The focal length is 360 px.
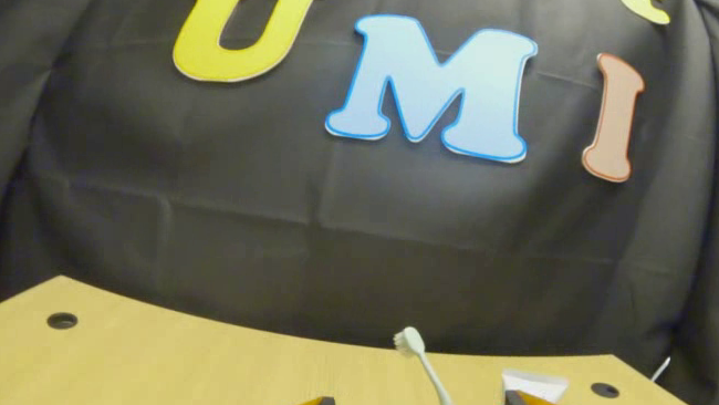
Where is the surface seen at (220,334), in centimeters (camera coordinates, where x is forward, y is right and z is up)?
(53.0, -24.9, -24.6)

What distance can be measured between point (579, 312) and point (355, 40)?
886mm

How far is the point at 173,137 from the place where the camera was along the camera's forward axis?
27.17 inches

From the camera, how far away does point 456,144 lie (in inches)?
26.70

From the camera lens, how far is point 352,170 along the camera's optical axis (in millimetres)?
692

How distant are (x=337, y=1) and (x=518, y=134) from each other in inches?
21.16

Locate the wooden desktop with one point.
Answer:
(135, 397)

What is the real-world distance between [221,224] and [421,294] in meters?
0.450

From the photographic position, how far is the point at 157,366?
0.379 m

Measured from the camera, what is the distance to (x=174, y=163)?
69.0 centimetres

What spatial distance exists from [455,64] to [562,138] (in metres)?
0.295

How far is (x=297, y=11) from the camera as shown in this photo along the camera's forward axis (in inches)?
27.40

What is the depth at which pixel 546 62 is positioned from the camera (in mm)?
655

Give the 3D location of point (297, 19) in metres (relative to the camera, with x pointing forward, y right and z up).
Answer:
(0.697, -0.163, 0.477)

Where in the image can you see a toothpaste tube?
(531, 384)

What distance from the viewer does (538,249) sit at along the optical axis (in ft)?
2.229
